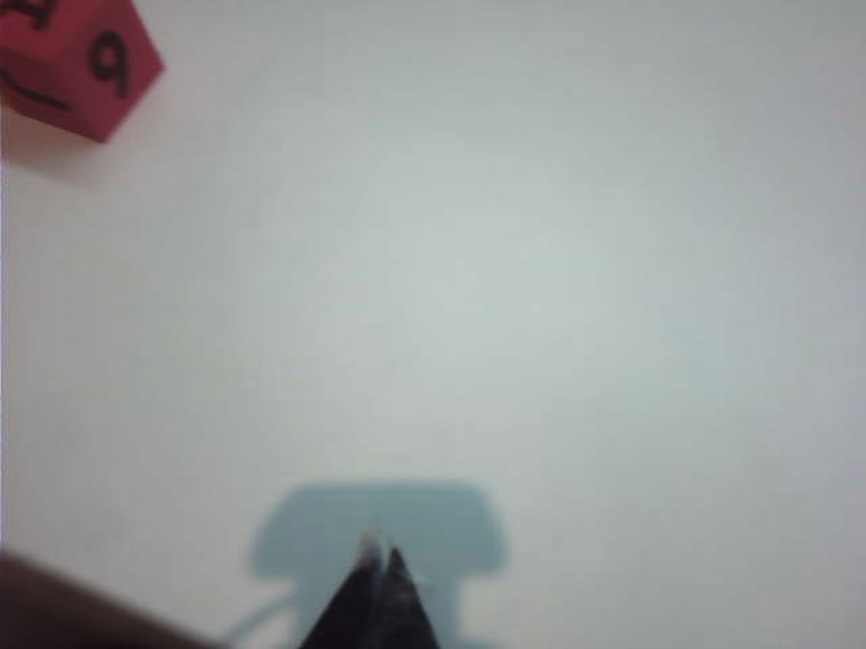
Relative to where the jaws point in the wrist view, the red block is 1.6in up.
Compared with the fingertips, the red block sits off to the side by 5.7in left.
The approach-axis offset between the TCP and the red block is 8.2in.
